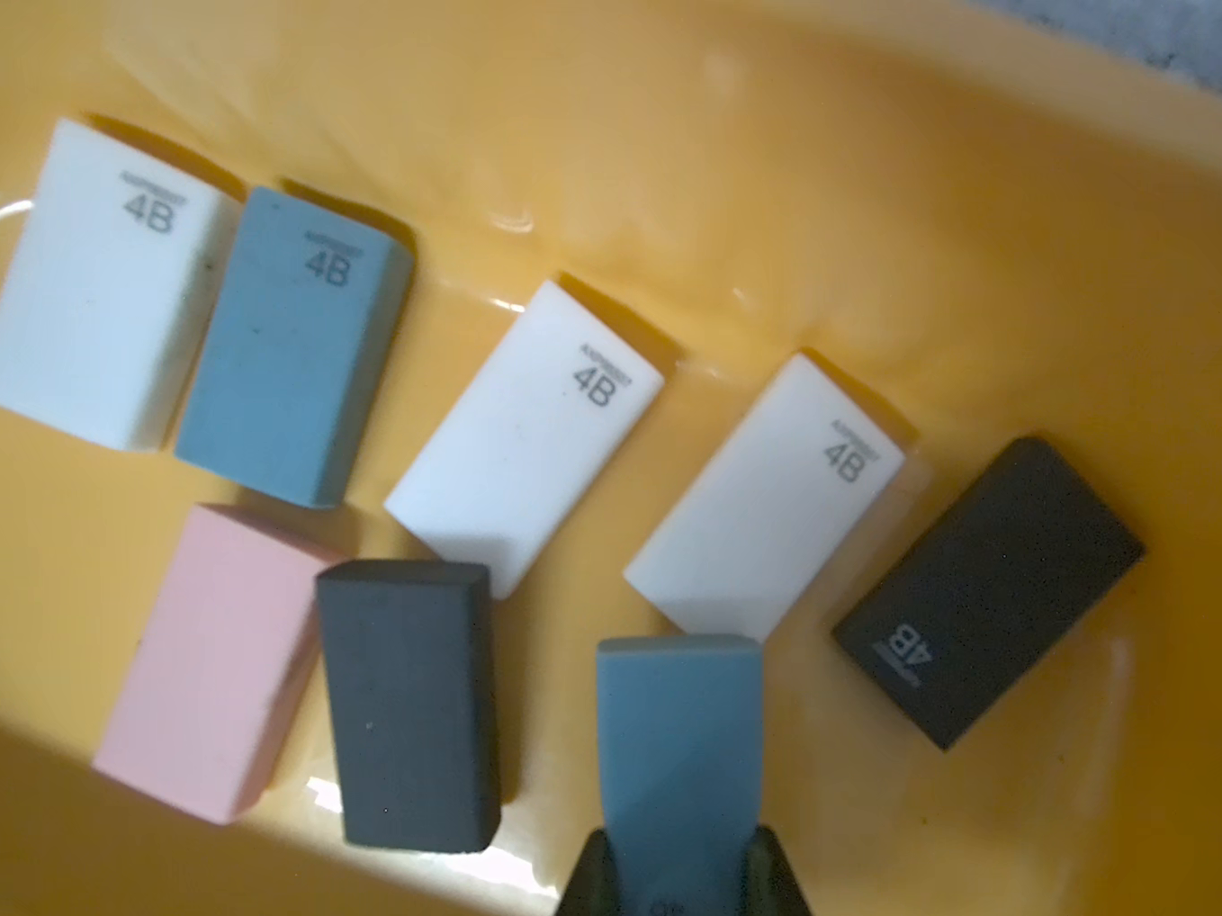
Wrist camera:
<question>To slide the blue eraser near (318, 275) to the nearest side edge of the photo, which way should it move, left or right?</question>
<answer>Left.</answer>
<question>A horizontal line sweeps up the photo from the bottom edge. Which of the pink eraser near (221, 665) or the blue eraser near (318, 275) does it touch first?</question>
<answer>The pink eraser.</answer>
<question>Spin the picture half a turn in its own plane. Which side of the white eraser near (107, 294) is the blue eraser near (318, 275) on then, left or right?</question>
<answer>Left.</answer>
